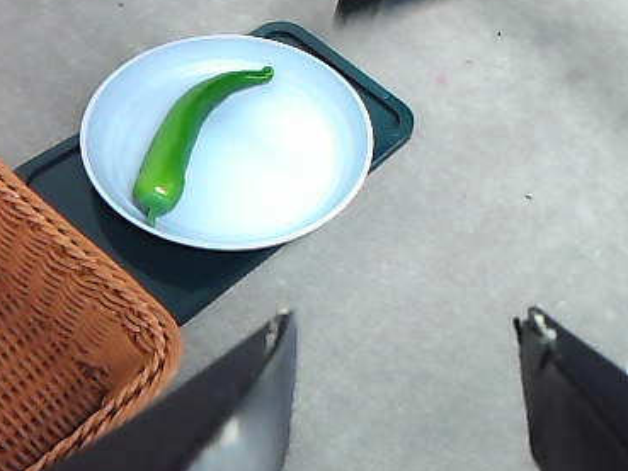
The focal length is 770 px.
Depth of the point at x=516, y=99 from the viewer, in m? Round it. I'd estimate 0.65 m.
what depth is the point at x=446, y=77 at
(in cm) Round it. About 65 cm from the camera.
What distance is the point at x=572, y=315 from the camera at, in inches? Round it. 21 in from the camera.
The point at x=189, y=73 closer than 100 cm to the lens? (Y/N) Y
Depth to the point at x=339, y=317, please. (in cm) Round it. Close to 52 cm.
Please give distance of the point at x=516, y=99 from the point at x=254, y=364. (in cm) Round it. About 58 cm apart.
